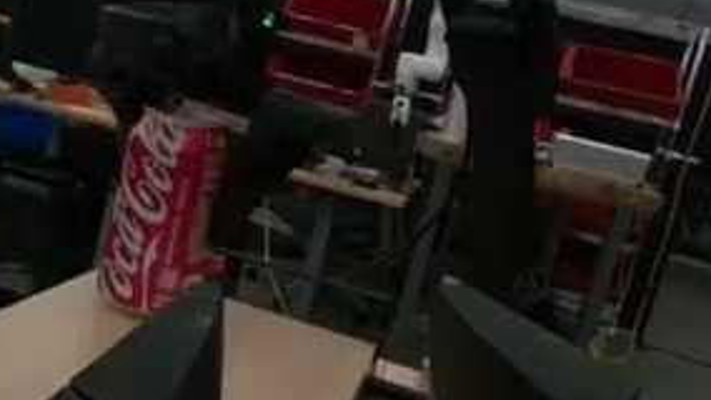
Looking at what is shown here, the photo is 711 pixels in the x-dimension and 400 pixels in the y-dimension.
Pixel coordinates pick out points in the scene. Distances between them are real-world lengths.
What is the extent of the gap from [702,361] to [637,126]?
103.5 cm

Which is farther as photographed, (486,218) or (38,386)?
(486,218)

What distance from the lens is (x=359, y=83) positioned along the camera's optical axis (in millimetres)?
3534

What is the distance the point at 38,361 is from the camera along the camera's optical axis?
390mm

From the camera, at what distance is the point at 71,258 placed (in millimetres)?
2921

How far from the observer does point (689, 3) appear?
176.47 inches

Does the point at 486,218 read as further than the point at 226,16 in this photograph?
Yes

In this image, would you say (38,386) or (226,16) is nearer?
(38,386)

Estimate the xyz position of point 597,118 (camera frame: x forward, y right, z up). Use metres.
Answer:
(3.571, 1.007, 0.347)

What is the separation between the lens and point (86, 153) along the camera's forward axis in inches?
118.19

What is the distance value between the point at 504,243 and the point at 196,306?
63.0cm

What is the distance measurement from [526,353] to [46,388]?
329 millimetres

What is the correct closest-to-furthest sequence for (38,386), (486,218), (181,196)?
(38,386) → (181,196) → (486,218)

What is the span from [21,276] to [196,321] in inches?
117.52

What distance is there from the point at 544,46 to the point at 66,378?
0.434 metres

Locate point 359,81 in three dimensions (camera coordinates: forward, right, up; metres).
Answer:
(3.530, 0.004, 0.515)

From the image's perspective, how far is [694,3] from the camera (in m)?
4.480

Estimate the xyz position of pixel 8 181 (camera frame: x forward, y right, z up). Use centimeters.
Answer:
(277.8, -124.5, 6.7)

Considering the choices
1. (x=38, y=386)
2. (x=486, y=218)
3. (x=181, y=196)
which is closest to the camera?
(x=38, y=386)

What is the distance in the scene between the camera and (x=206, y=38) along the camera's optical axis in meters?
0.434

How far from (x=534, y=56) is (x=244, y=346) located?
0.320 metres

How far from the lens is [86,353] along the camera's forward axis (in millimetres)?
405

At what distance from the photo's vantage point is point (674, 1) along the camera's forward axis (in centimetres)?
448.8
